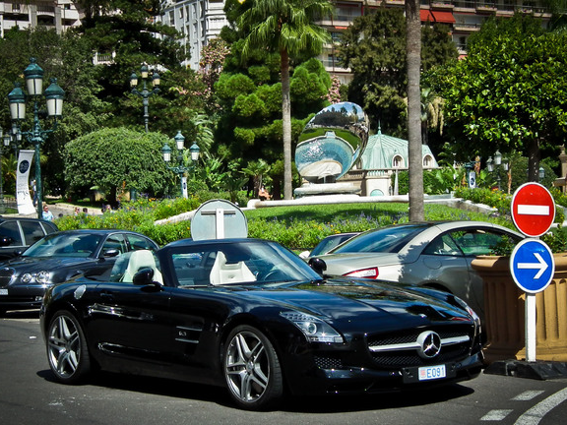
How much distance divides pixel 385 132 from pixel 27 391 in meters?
69.6

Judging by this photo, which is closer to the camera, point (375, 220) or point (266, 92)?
point (375, 220)

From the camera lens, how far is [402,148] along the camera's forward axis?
70875 millimetres

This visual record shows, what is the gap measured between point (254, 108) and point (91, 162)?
10865 millimetres

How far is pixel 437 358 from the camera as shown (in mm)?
6555

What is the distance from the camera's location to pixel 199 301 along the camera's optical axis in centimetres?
705

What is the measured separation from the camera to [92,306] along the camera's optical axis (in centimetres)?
809

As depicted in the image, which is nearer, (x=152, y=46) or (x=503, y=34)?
(x=503, y=34)

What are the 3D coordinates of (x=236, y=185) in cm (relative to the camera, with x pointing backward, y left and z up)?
(-5000, 257, 149)

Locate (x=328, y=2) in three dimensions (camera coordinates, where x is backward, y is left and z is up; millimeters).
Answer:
(-40750, -2009, 9424)

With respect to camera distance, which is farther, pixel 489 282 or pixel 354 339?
pixel 489 282

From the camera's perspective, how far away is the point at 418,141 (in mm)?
19016

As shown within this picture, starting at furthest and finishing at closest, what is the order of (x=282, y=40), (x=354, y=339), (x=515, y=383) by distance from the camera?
(x=282, y=40) > (x=515, y=383) > (x=354, y=339)

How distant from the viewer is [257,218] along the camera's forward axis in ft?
102

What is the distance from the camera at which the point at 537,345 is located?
28.8 ft

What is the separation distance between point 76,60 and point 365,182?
2238 cm

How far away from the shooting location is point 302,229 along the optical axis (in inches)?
990

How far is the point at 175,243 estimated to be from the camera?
803 cm

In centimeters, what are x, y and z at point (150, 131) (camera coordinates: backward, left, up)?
(-6197, 910, 554)

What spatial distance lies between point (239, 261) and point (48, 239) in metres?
9.32

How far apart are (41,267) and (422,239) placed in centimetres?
713

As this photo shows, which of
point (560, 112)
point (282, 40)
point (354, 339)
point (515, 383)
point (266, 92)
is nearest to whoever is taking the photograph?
point (354, 339)

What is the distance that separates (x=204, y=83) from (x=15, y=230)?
49.9 m
